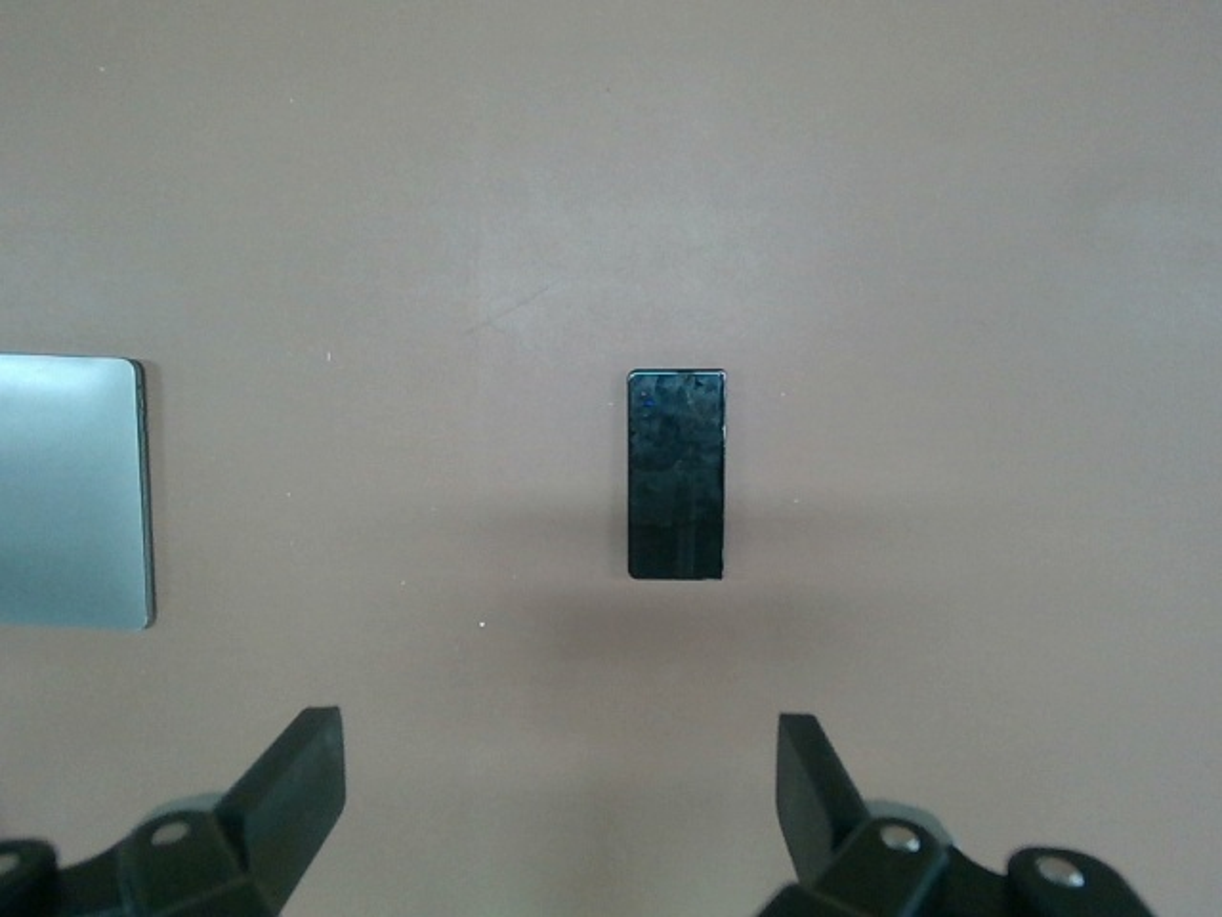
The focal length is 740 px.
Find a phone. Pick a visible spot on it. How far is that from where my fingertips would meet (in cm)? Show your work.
Where the fingertips would meet: pixel (567, 730), depth ≈ 16.4 cm
Phone: pixel (676, 405), depth ≈ 53.8 cm
Forward = object depth - fingertip depth = 53.8 - 16.4 = 37.4 cm
Right of the fingertips ≈ 5.5 cm
Down from the fingertips ≈ -10.0 cm
Total distance = sqrt(forward^2 + right^2 + down^2) = sqrt(37.4^2 + 5.5^2 + (-10.0)^2) = 39.1 cm
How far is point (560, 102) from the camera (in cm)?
52.6
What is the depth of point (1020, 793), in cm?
57.4
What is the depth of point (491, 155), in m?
0.533
